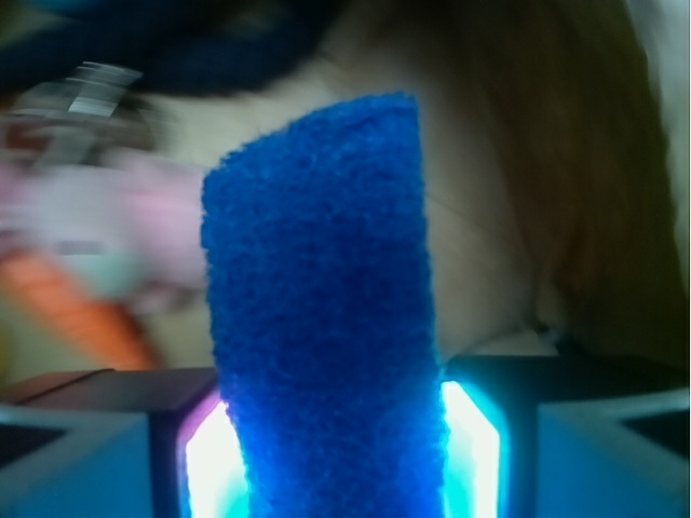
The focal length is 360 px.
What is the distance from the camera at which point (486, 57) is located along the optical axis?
0.135 meters

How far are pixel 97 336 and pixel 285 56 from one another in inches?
4.68

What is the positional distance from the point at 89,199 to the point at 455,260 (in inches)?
5.27

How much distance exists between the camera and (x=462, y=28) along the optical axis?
13.3cm

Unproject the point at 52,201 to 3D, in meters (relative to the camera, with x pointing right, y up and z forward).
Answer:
(-0.082, 0.019, 0.100)

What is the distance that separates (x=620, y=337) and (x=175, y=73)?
0.607 feet

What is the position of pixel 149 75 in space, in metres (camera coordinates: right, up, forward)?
(-0.064, 0.067, 0.122)

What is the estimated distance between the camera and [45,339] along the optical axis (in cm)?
13.7

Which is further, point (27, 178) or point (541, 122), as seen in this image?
point (541, 122)

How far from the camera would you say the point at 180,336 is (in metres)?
0.138

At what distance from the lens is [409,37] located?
0.133m

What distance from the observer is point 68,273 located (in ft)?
0.340

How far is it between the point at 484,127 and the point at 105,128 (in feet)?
0.470

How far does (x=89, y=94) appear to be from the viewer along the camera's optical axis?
117 mm

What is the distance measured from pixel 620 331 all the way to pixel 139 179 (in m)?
0.170

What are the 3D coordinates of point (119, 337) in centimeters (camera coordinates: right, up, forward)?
(-7.0, -2.4, 11.6)

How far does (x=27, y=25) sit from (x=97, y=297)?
0.095 m

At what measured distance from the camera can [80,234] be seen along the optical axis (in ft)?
0.334

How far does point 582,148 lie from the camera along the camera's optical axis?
12.7 centimetres

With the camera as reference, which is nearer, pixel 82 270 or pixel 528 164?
pixel 82 270

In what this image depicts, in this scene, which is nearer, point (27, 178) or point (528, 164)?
point (27, 178)
